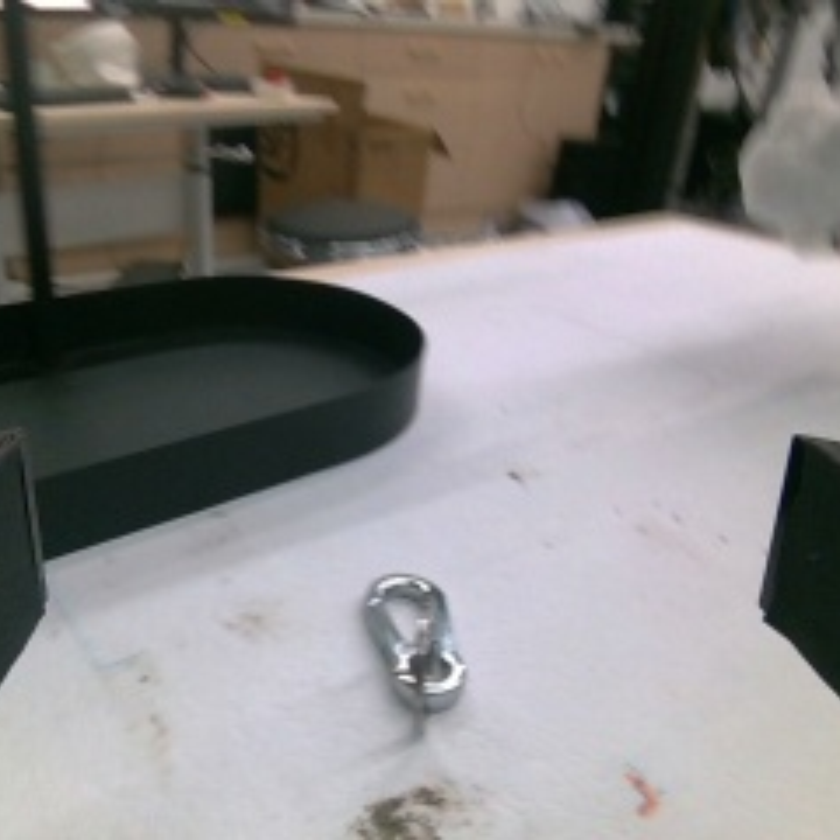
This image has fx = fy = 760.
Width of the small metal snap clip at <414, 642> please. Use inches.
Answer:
Around 0.8 inches across.
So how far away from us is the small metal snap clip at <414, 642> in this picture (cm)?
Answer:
About 20.8 centimetres from the camera.
